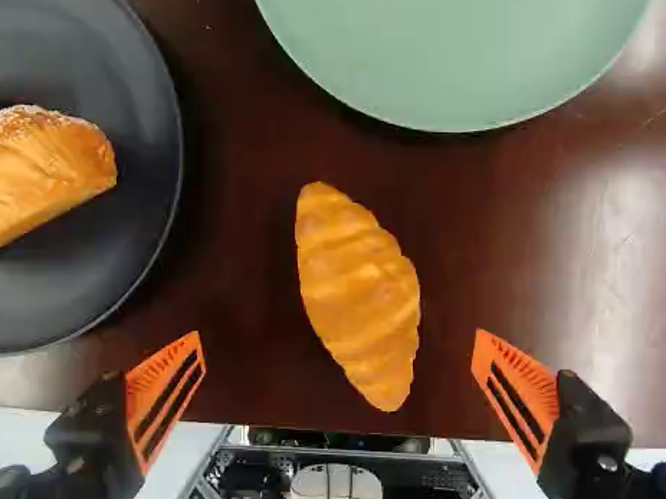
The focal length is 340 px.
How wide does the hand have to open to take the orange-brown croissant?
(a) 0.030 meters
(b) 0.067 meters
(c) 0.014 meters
(b) 0.067 meters
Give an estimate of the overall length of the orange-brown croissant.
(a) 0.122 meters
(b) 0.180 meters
(a) 0.122 meters
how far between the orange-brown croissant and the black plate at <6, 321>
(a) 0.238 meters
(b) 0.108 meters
(a) 0.238 meters
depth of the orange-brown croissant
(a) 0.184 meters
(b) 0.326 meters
(a) 0.184 meters
